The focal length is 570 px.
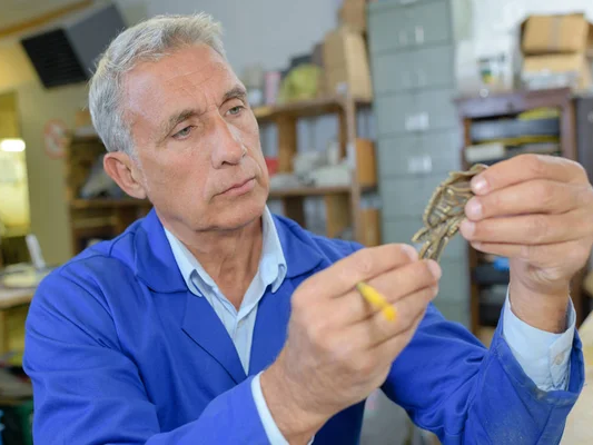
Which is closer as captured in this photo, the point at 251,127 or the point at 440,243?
the point at 440,243

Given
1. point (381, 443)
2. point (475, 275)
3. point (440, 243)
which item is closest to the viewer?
point (440, 243)

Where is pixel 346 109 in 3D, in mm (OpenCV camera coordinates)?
(319, -720, 3641)

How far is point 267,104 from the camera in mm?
4104

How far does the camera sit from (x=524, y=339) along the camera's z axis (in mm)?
844

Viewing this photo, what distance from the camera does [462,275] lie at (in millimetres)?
3445

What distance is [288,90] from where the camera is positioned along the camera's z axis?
3993 mm

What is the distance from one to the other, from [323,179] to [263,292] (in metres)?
2.70

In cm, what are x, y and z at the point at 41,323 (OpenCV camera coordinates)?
(-46, 18, 104)

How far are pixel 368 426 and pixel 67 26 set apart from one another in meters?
4.16

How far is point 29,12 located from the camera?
5.73 m

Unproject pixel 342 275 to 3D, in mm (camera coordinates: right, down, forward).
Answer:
(51, 59, 643)

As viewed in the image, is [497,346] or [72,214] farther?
[72,214]

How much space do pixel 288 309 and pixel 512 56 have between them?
2.74 meters

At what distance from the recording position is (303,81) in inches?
154

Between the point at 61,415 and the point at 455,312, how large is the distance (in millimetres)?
2937

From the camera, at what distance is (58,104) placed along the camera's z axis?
5847 mm

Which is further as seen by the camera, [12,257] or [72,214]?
[12,257]

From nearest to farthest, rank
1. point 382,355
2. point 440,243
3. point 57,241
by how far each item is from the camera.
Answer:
point 382,355
point 440,243
point 57,241

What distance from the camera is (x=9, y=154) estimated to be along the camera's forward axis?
24.1ft

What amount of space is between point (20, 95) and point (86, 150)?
5.40 ft

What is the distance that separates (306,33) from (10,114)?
4771mm

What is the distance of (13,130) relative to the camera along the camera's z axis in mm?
7450
